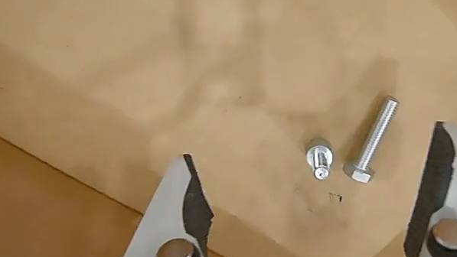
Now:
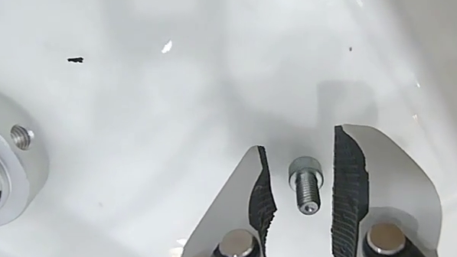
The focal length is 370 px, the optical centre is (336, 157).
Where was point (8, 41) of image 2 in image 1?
out of view
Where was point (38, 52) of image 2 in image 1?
out of view
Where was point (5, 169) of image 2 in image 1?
out of view
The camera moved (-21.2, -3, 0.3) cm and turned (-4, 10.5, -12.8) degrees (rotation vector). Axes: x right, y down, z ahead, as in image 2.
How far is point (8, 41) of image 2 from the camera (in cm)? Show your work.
Same point in image 1: out of view, so can't triangulate
Depth by eye ≈ 10.3 cm
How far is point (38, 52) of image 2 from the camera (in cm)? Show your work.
Same point in image 1: out of view, so can't triangulate
Depth by eye ≈ 10.6 cm
